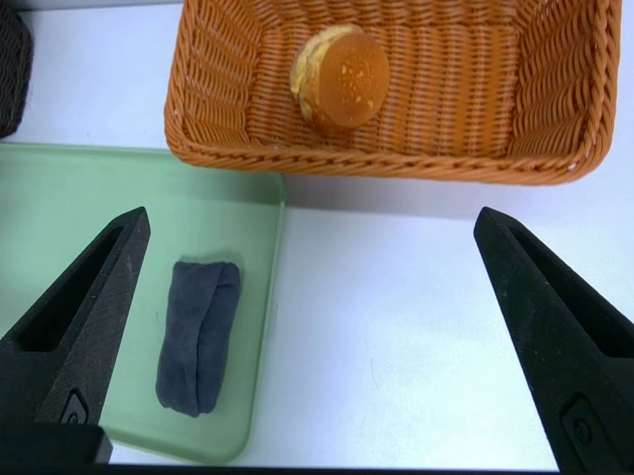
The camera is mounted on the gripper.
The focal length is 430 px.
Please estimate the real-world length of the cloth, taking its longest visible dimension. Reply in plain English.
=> Probably 11.6 cm.
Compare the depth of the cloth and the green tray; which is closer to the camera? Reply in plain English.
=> The nearer one is the cloth.
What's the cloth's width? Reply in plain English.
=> Something like 5.1 cm.
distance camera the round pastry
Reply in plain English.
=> 31.5 cm.
